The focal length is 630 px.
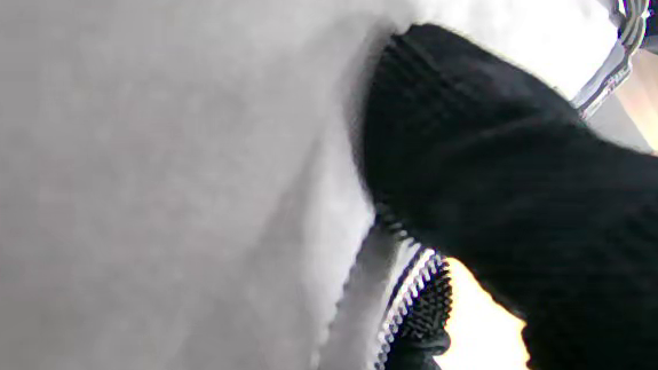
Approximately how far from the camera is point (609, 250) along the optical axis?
0.07 meters

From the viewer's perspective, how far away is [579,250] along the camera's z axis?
69 mm

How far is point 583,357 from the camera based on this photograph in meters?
0.07

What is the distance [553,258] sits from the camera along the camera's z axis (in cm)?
7.0

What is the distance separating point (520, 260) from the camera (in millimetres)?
73

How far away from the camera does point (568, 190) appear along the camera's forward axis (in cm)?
7.3

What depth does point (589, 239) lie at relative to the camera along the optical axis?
69 mm

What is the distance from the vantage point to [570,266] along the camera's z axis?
0.224 feet

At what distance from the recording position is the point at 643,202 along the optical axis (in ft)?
0.23
